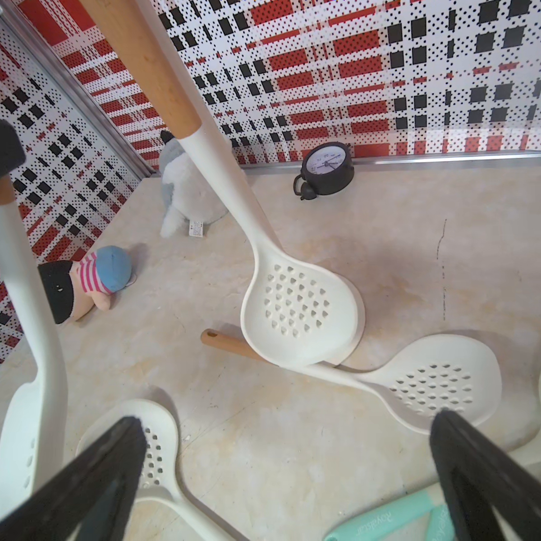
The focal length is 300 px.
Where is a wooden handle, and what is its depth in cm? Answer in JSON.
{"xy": [144, 51], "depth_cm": 14.2}
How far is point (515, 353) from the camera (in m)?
0.313
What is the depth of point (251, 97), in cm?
58.5
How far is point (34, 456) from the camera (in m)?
0.165
